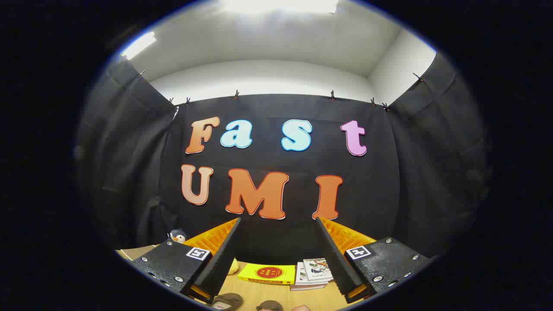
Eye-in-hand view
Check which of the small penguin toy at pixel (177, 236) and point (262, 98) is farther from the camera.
Point (262, 98) lies farther out.
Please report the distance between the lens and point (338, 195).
About 0.768 m from the camera.
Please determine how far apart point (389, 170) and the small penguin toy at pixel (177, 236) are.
~1.395 m
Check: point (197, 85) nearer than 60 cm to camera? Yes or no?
no
